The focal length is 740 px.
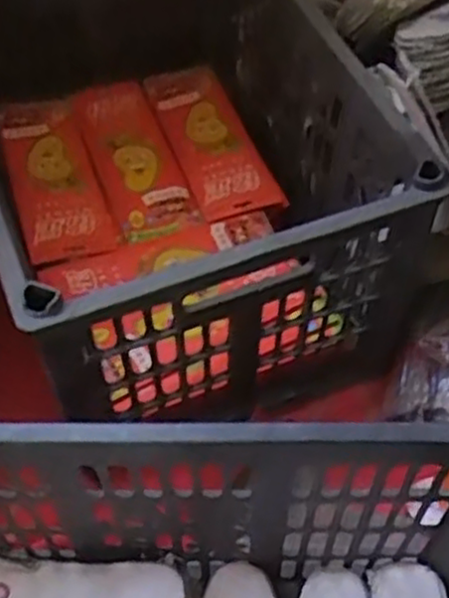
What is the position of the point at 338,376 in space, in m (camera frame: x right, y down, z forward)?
(0.118, 0.081, 0.757)

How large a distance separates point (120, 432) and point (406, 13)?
55.3 centimetres

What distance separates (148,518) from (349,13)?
528 millimetres

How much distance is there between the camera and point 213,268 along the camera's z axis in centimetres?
52.9

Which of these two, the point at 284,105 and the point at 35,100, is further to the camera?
the point at 35,100

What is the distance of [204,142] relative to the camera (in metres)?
0.894

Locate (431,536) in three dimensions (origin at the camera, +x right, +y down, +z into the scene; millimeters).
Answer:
(164, 188, 567)

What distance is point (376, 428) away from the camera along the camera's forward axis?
43.2 cm

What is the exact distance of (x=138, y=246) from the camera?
789 millimetres

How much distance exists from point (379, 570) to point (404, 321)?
9.70 inches

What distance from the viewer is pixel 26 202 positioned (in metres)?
0.814

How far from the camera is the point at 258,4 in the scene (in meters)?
0.867

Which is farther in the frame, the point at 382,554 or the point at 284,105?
the point at 284,105

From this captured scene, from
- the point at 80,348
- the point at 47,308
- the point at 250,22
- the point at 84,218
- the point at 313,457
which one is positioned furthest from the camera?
the point at 250,22

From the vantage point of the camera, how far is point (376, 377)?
75.3 cm

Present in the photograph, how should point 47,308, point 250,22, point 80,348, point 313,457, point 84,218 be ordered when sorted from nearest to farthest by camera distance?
point 313,457 → point 47,308 → point 80,348 → point 84,218 → point 250,22

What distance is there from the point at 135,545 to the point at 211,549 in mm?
59

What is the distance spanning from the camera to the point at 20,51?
89.1cm

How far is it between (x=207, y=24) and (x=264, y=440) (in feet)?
2.166

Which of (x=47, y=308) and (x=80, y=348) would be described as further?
(x=80, y=348)

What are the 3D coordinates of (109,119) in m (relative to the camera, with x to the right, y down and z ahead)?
(-0.137, -0.213, 0.900)

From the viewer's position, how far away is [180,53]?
3.180 ft

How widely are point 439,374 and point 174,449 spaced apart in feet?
1.124
